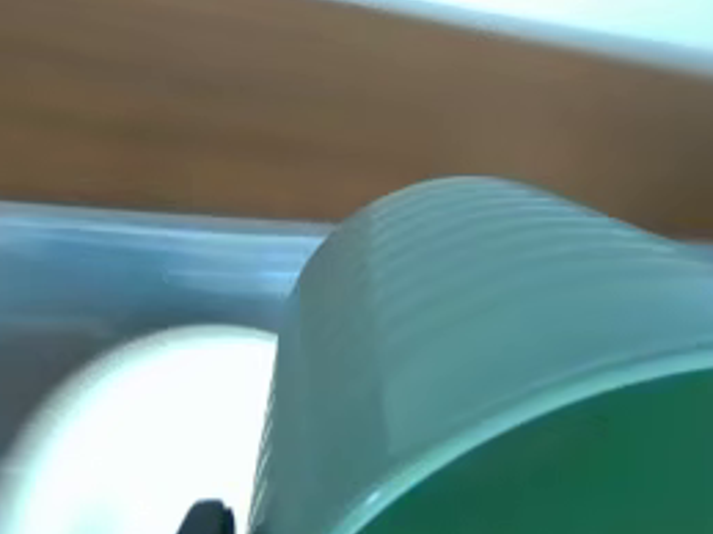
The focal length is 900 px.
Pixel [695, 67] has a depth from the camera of 685 millimeters.
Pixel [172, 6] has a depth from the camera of 514 millimeters.
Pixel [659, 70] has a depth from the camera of 668 millimeters.
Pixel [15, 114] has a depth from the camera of 458 millimeters.
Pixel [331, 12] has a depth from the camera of 560 millimeters.
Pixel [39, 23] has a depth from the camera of 476 millimeters.
